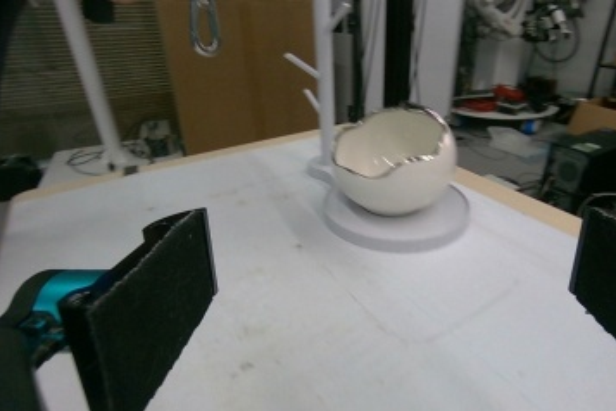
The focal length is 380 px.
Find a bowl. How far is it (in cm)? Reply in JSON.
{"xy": [385, 175], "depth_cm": 35.5}
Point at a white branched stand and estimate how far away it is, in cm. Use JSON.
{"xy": [421, 230], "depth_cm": 38.2}
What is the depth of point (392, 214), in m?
0.401
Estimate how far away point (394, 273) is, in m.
0.344
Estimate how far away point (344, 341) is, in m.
0.277
